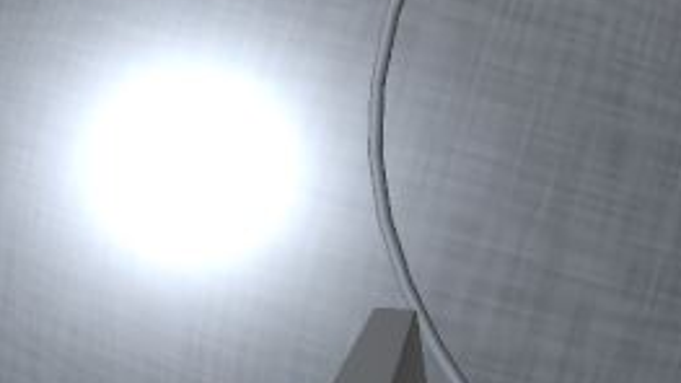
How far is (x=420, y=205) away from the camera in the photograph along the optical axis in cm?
12.2

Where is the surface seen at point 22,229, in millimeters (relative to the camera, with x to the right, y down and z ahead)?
(-86, 9, 148)

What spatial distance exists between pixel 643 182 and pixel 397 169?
0.051m

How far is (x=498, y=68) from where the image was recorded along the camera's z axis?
11.9 centimetres

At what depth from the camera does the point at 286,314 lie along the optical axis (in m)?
0.129

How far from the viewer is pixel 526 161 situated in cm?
11.7

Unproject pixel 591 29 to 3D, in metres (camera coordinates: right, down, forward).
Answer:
(0.050, -0.034, 0.114)

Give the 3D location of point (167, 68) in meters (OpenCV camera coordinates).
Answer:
(-0.042, -0.028, 0.137)

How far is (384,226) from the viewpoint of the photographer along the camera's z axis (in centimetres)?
12.1

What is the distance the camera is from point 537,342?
0.380 ft

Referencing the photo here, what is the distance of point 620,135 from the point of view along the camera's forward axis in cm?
11.2

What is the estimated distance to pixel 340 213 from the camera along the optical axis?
126 millimetres

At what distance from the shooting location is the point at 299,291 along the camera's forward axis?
0.421 ft
